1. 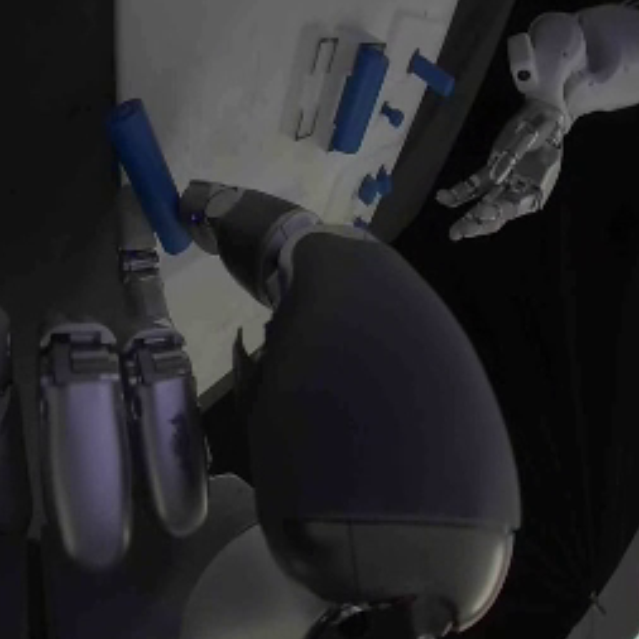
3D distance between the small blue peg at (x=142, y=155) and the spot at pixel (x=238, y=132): 7.2 centimetres
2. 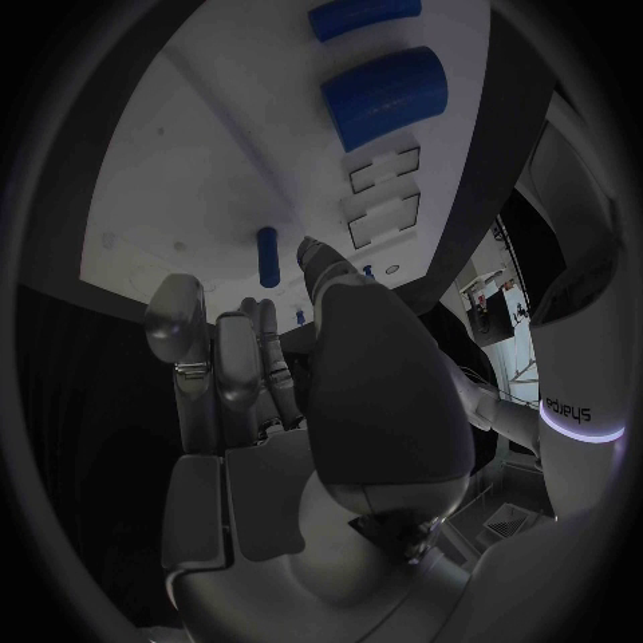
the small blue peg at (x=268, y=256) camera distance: 13.1 centimetres
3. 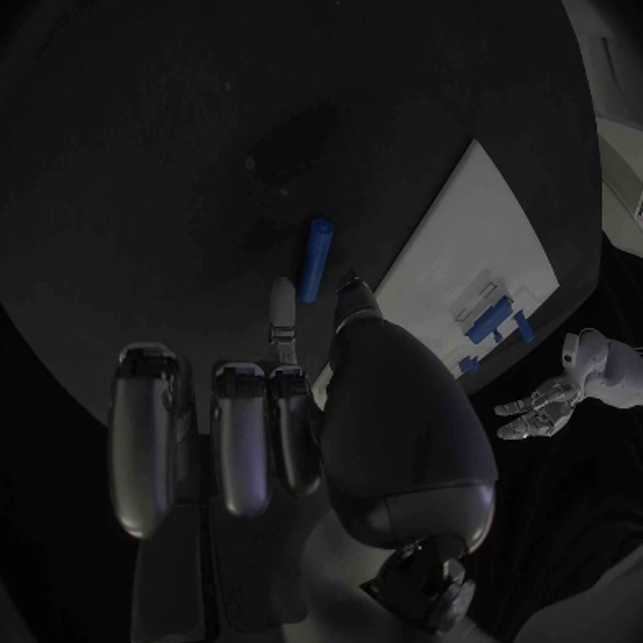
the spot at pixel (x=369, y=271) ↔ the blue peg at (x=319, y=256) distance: 5.0 centimetres
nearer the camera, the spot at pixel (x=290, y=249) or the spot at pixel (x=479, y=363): The spot at pixel (x=290, y=249)
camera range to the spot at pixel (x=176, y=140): 7.4 centimetres
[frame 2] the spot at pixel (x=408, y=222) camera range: 15.1 centimetres
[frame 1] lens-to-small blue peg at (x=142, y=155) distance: 10.2 centimetres
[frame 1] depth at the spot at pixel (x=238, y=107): 15.2 centimetres
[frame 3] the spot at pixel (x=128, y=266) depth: 10.5 centimetres
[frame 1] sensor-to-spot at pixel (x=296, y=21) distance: 14.9 centimetres
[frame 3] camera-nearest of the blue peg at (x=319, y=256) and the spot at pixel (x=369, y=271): The blue peg at (x=319, y=256)
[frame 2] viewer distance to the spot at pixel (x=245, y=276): 19.0 centimetres
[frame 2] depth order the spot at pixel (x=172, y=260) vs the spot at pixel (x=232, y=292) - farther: The spot at pixel (x=232, y=292)
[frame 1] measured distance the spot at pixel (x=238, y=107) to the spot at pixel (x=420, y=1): 20.8 centimetres
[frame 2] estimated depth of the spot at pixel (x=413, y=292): 41.3 centimetres
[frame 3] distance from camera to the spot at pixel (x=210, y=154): 8.4 centimetres
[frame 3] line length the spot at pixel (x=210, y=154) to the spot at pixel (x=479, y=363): 55.9 centimetres
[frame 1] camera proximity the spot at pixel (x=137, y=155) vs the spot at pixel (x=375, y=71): The spot at pixel (x=137, y=155)
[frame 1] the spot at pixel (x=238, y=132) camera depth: 16.3 centimetres
